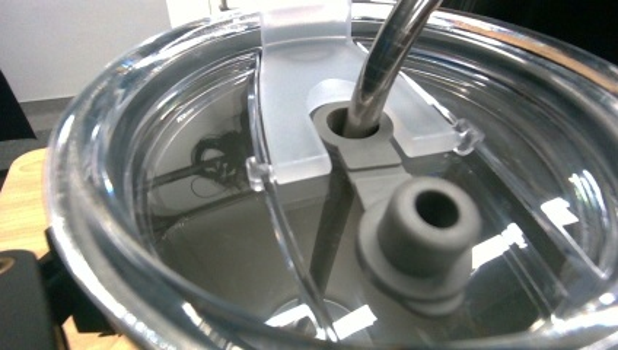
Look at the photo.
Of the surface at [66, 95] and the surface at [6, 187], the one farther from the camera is the surface at [66, 95].
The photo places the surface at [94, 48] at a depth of 144 cm.
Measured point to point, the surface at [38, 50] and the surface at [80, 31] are 20 cm apart.
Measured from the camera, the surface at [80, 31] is 138 cm away.
